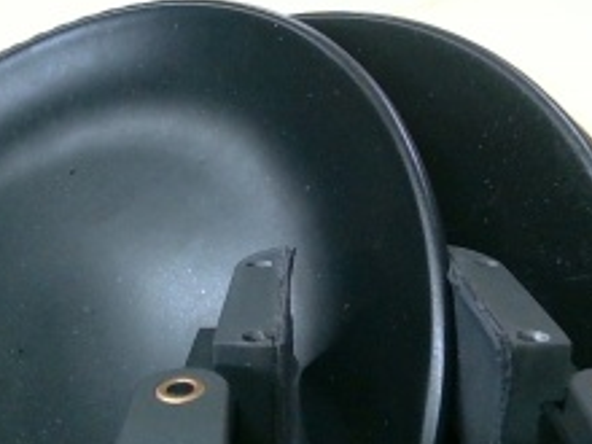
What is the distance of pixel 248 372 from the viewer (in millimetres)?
69

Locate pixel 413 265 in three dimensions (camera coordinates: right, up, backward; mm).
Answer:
(19, -7, -94)

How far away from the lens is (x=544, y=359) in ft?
0.214

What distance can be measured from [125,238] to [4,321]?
4.5 cm

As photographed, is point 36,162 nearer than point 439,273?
No

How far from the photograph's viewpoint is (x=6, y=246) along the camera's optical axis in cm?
18.6

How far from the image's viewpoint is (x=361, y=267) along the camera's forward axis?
0.347 feet

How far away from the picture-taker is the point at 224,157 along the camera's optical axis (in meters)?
0.163

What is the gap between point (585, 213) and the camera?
0.297 feet

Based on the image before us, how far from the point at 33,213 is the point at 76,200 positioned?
0.016 m

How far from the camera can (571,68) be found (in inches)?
6.09

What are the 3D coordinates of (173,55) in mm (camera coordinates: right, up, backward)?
(-35, 48, -174)

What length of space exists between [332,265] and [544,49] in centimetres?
9.6

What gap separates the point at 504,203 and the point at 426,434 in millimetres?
44

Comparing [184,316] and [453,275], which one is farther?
[184,316]

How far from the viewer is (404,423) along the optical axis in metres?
0.083

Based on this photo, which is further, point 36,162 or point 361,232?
point 36,162

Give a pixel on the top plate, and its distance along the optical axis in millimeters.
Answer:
(82,208), 182 millimeters
